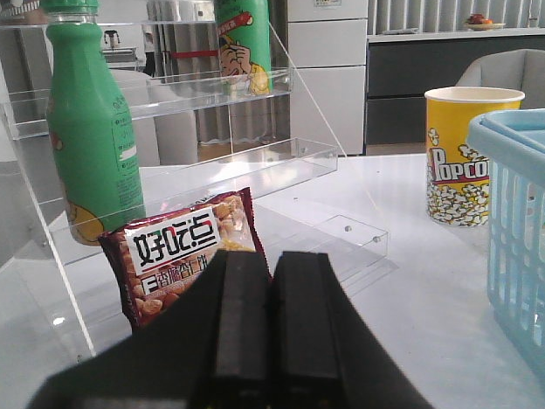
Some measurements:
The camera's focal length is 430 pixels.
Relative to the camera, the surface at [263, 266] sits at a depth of 11.0 cm.
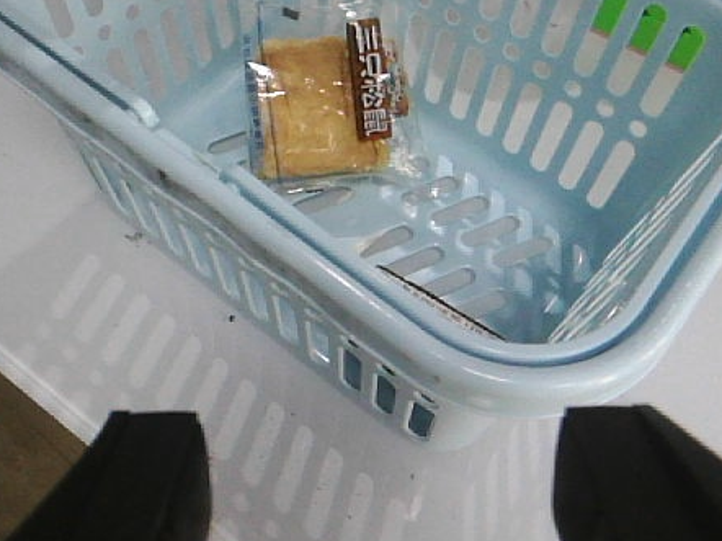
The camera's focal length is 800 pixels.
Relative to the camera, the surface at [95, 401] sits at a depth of 41.2 cm.
